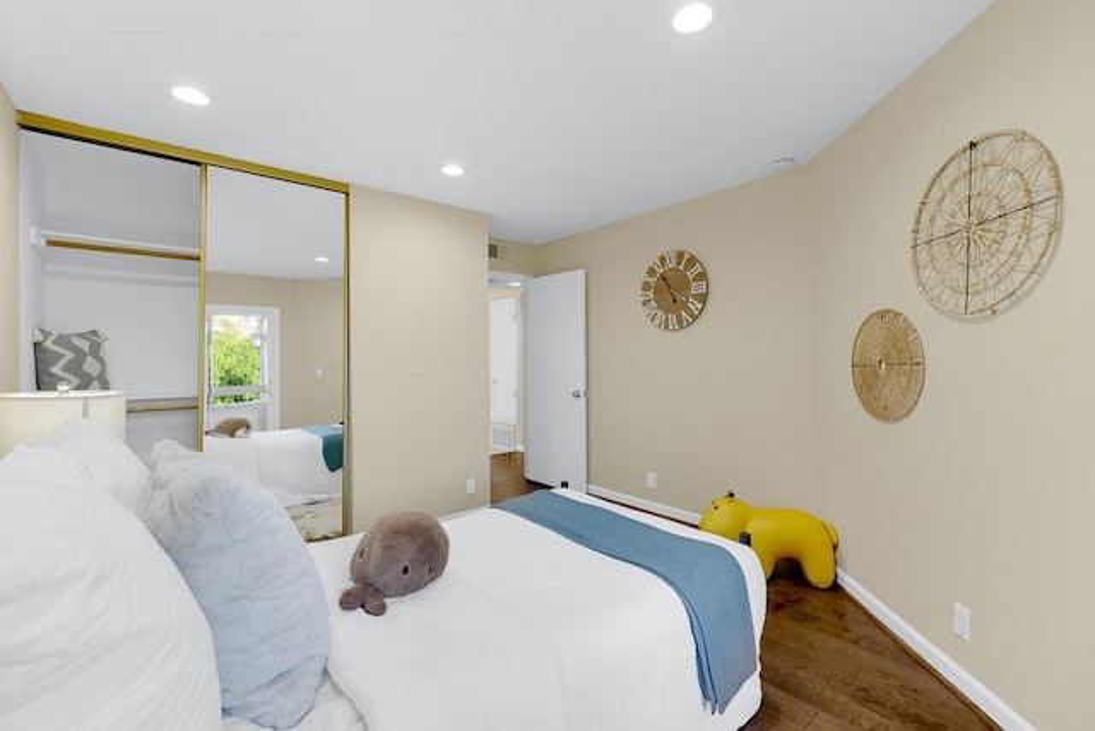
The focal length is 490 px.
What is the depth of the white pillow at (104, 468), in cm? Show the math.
Endpoints: (56, 429), (143, 493)
Physical size ≈ 29.9 cm
Apparent size = √((143 − 56)² + (493 − 429)²) = 108 px
Depth = focal length × physical size ÷ apparent size = 490 × 29.9 ÷ 108 = 135.7 cm
